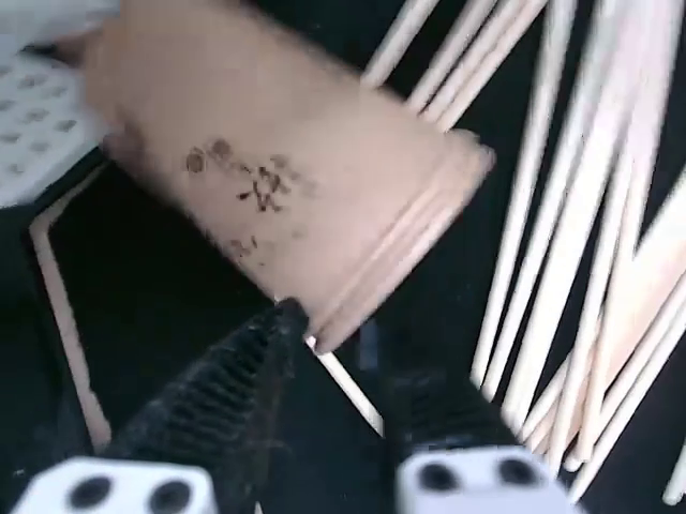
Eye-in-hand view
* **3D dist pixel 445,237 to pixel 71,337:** 0.149 m.
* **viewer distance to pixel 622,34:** 0.176 m.
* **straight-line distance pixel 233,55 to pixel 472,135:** 0.090 m.
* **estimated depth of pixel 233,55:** 0.141 m.
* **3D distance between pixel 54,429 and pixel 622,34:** 0.262 m.
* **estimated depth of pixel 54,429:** 0.193 m.
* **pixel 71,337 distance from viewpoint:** 0.187 m.
